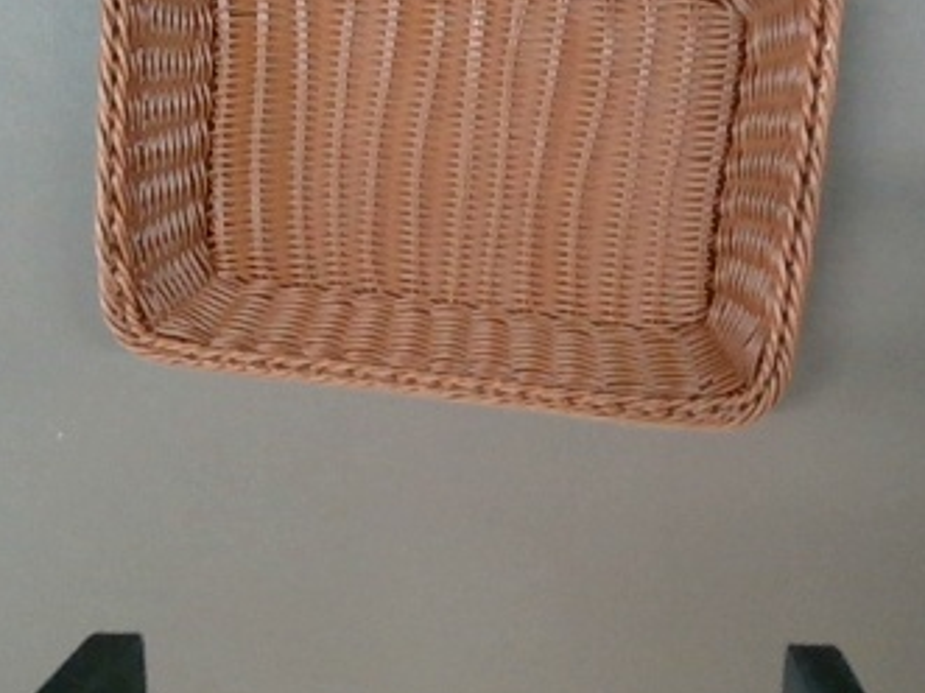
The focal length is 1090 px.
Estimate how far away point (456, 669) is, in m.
0.627
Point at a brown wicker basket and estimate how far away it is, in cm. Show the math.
Position in the image: (454, 135)
Edge pixels: (101, 100), (821, 178)
Span in pixels = sqrt((821 - 101)^2 + (178 - 100)^2) = 724 px
Real span ≈ 34.6 cm
Depth = focal length * real span / span in pixels = 1090 * 34.6 / 724 = 52.1 cm
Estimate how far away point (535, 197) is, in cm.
57.5
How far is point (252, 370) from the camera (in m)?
0.543
